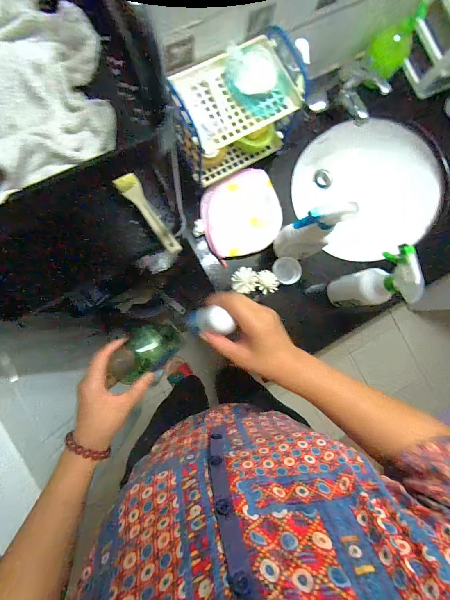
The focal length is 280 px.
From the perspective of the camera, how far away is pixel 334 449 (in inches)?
10.76

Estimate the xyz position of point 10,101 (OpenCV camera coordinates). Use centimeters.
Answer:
(-16.5, -15.3, 21.6)

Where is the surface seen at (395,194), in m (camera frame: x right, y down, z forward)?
(0.486, -0.301, 0.799)

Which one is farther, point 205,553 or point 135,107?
point 135,107

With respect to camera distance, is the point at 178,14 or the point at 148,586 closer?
the point at 148,586

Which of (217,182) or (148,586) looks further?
(217,182)

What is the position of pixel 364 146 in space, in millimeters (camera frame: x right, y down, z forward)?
(396, -435, 791)

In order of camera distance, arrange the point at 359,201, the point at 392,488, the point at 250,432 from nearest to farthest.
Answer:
the point at 392,488, the point at 250,432, the point at 359,201

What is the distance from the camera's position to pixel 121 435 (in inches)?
40.69

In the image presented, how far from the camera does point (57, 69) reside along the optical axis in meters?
0.213

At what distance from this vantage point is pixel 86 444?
1.117 feet

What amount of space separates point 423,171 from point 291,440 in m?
0.826

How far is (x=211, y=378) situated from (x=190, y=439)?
970mm

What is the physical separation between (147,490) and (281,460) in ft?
0.420

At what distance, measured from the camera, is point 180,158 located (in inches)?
21.59

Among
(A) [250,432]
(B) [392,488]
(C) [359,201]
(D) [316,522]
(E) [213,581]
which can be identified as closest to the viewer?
(E) [213,581]

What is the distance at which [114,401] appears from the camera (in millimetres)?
358

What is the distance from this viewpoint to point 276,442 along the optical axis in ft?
0.956

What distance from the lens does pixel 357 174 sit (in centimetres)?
82.5

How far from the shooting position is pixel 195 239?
625 millimetres

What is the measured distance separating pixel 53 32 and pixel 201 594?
0.428 metres

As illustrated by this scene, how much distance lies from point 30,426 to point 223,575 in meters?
0.495

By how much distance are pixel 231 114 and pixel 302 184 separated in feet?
1.397
